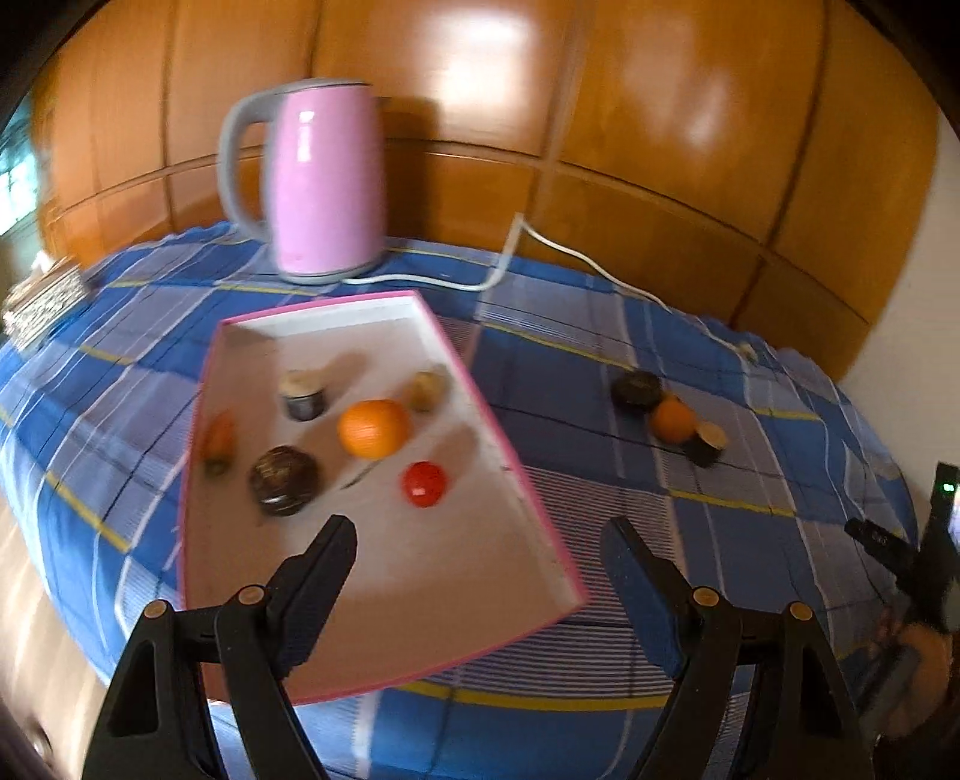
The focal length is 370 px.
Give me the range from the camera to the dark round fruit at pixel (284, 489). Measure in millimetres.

173 millimetres

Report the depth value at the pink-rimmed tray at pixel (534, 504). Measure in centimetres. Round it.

19 centimetres

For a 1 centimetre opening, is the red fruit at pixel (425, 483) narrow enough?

No

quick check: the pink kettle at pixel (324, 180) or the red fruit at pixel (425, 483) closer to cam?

The red fruit

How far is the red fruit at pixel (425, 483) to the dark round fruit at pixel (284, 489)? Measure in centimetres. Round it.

8 centimetres

